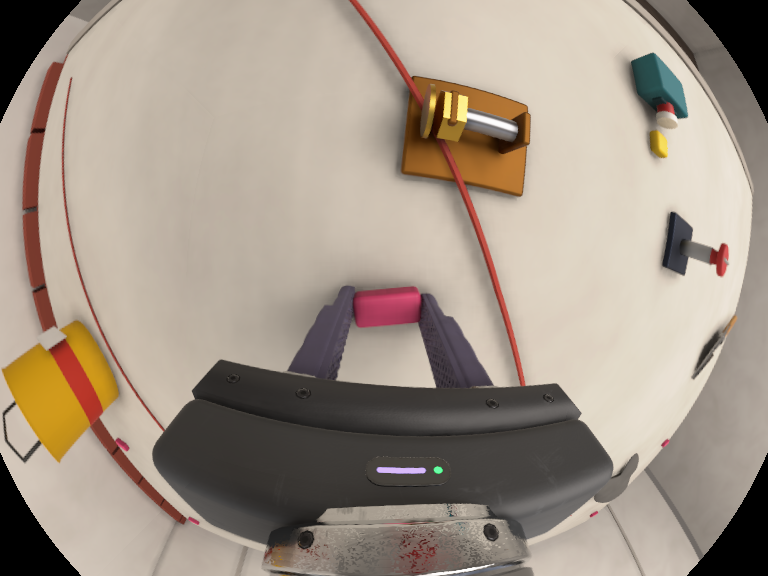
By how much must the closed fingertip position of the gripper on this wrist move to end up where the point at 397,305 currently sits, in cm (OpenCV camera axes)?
(0.8, 0.1, -2.1)

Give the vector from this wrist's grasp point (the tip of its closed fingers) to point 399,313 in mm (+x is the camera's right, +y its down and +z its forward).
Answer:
(9, 7, -19)

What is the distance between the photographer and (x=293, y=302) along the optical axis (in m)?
0.21

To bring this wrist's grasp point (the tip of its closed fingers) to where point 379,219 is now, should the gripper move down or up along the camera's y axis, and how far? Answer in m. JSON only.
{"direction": "up", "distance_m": 0.065}

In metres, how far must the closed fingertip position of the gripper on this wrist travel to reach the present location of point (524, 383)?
0.17

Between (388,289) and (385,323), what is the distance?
0.088 feet

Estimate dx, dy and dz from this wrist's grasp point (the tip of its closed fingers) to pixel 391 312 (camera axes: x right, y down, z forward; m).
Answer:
(0.003, 0.006, -0.019)

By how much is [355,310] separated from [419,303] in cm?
4.9

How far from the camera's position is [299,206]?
0.599ft

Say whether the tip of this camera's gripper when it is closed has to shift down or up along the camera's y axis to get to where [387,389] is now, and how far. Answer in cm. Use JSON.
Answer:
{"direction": "down", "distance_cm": 1.9}

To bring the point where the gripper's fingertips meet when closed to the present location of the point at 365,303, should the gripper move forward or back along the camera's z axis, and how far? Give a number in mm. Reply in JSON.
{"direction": "back", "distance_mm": 21}

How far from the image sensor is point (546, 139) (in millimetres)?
162

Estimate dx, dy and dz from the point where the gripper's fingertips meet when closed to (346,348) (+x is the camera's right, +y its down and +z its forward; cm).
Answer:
(-3.6, 4.2, 1.4)

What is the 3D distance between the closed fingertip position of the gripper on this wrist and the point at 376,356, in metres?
0.05

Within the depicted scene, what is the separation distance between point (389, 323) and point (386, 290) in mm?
26

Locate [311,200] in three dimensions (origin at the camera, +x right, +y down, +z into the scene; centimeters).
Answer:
(-5.6, -6.8, 18.1)

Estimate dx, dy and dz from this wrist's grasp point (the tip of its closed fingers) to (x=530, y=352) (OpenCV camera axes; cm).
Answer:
(15.1, 5.5, 1.9)

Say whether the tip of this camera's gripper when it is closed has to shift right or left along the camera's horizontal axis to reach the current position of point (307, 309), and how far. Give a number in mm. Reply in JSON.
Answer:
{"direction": "left", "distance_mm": 68}

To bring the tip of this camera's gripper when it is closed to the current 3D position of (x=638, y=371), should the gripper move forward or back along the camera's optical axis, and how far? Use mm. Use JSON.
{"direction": "forward", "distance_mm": 45}

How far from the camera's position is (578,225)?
18.5 cm
